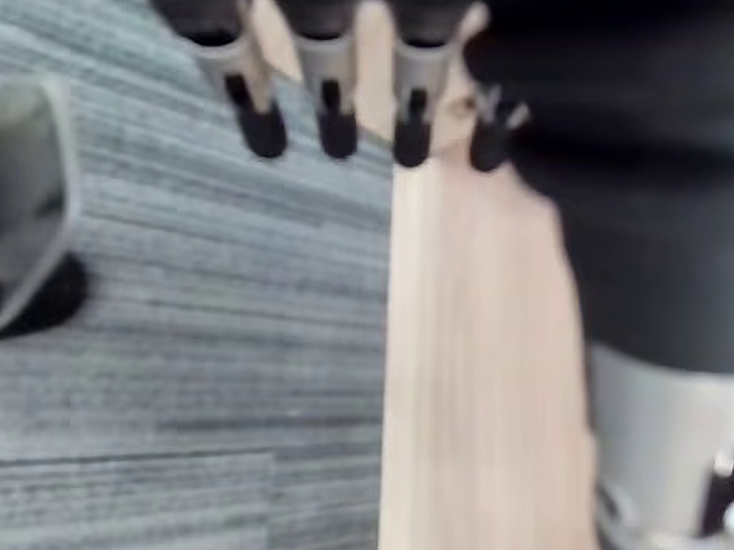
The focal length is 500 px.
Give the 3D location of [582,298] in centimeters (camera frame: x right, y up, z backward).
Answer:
(2.6, -0.3, -5.9)

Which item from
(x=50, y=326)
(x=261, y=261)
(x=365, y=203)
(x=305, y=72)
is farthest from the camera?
(x=365, y=203)

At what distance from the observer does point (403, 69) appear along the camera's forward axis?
121mm

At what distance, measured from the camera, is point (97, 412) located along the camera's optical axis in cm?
38.1

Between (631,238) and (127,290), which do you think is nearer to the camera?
(631,238)

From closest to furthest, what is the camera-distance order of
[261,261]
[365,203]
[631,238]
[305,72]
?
1. [631,238]
2. [305,72]
3. [261,261]
4. [365,203]

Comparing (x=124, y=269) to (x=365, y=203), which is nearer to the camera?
(x=124, y=269)

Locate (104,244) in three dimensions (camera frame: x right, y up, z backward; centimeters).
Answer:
(-19.7, 2.3, -39.9)

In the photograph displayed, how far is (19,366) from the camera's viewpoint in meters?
0.36

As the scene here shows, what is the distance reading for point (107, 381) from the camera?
15.24 inches

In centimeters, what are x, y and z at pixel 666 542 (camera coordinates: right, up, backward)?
(3.4, -3.0, -5.5)

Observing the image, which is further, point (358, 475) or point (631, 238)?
point (358, 475)

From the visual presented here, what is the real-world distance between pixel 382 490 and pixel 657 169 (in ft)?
1.69

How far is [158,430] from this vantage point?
0.40 m

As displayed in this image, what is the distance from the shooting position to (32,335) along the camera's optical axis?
36.5 centimetres

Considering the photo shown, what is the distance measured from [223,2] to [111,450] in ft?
1.23

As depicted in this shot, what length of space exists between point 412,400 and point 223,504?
0.615ft

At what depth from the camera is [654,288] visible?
48 mm

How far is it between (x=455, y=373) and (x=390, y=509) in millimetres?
149

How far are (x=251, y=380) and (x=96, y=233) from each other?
0.17m

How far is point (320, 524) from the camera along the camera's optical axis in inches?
18.29

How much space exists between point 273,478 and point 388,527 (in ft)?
0.43

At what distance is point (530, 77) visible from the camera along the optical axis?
2.00 inches
